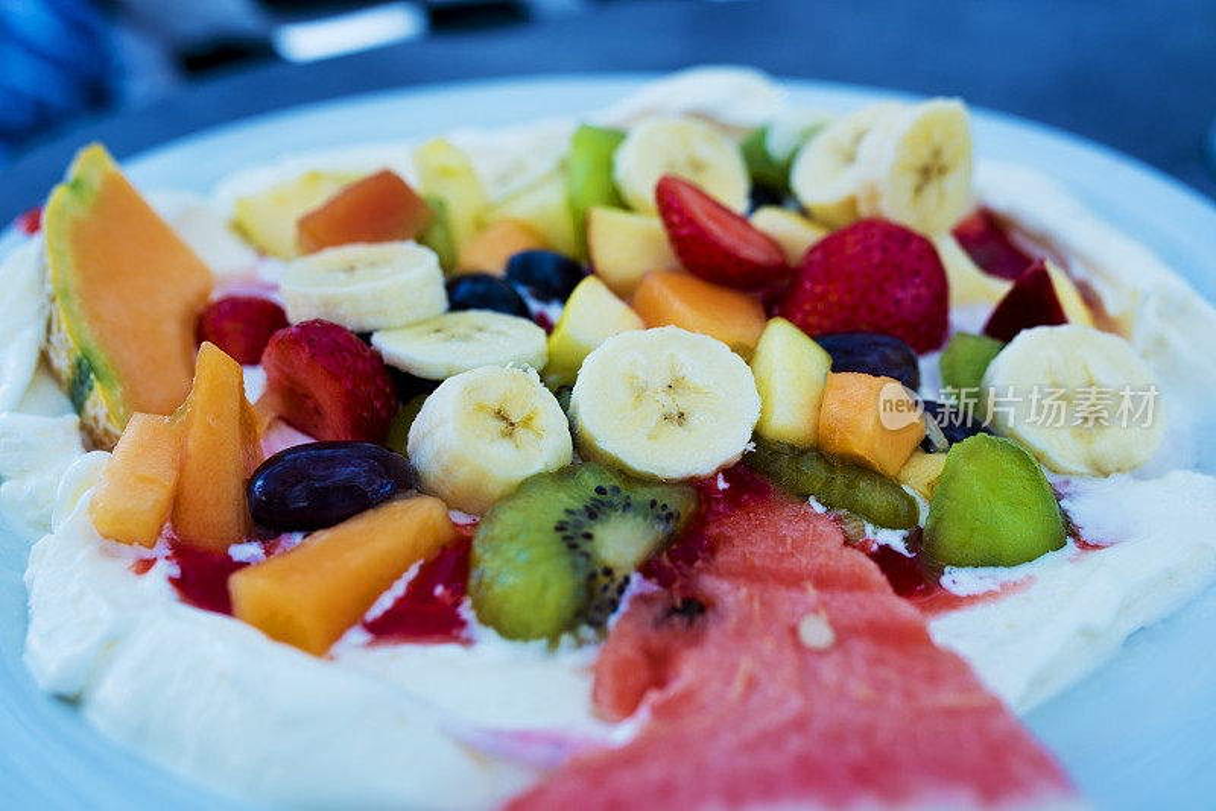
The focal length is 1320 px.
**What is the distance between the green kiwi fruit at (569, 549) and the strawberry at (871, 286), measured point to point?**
Approximately 9 centimetres

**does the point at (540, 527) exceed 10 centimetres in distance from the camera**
Yes

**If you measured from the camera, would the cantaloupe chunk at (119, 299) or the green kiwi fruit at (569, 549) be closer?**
The green kiwi fruit

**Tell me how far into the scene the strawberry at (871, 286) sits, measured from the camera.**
Approximately 25 centimetres

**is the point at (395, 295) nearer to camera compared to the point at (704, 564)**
No

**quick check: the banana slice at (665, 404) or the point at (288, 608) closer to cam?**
The point at (288, 608)

